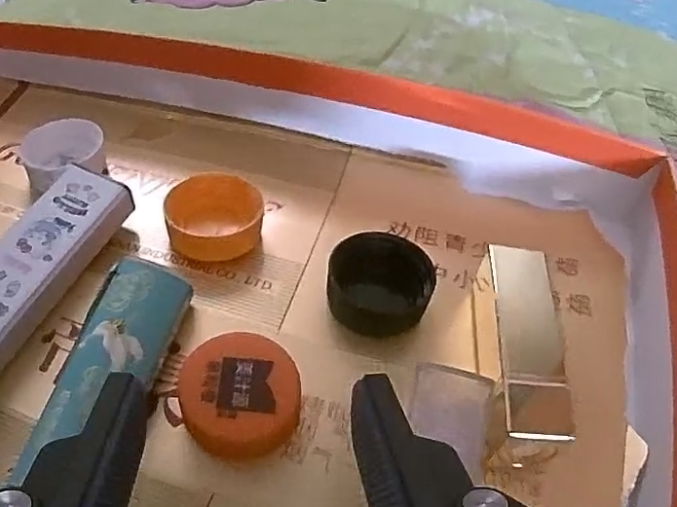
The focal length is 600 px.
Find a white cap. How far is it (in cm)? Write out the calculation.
Pixel: (65, 152)
Opposite edges: (23, 168), (103, 137)
Apparent span = sqrt((103 - 23)**2 + (168 - 137)**2) = 86 px
True span ~ 3.0 cm
Depth = focal length * true span / apparent span = 600 * 3.0 / 86 = 20.9 cm
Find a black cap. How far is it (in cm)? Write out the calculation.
Pixel: (382, 283)
Opposite edges: (326, 280), (436, 289)
Apparent span = sqrt((436 - 326)**2 + (289 - 280)**2) = 110 px
True span ~ 3.0 cm
Depth = focal length * true span / apparent span = 600 * 3.0 / 110 = 16.4 cm
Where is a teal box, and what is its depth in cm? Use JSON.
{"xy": [109, 356], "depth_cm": 14.3}
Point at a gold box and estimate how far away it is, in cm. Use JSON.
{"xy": [530, 342], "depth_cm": 13.6}
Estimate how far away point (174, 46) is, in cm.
21.3
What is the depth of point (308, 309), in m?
0.17
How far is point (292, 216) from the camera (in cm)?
19.2
